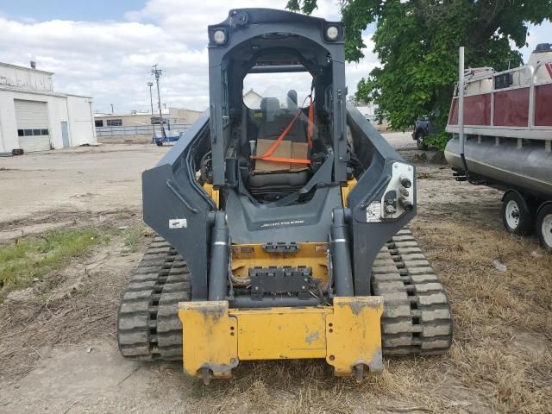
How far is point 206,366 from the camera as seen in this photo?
3307mm

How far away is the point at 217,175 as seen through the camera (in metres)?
4.32

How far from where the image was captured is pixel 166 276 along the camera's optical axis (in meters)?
4.28

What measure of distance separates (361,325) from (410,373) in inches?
26.2

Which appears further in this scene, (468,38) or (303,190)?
(468,38)

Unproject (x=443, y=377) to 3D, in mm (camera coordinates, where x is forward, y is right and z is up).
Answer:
(3557, 1150, -1168)

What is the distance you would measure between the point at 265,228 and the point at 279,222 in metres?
0.13

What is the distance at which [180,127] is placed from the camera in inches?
2227

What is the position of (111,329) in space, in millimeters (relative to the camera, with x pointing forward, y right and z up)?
(4594, -1455, -1081)

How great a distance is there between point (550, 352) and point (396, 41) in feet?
46.3

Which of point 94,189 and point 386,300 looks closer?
point 386,300

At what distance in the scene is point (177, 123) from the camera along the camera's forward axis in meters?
63.4

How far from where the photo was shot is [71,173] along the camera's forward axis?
18328mm

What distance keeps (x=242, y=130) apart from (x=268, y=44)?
111cm

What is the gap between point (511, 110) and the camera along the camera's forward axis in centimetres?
678

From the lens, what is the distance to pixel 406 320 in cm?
358

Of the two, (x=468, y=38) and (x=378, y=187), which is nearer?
(x=378, y=187)

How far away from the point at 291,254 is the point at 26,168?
20.5m

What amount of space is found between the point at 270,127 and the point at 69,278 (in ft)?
9.65

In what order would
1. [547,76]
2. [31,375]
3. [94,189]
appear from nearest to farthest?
[31,375]
[547,76]
[94,189]

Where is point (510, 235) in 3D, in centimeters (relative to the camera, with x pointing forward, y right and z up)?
(718, 324, -40)

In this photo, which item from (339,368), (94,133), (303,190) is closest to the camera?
(339,368)

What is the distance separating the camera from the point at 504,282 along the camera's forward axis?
5.31 metres
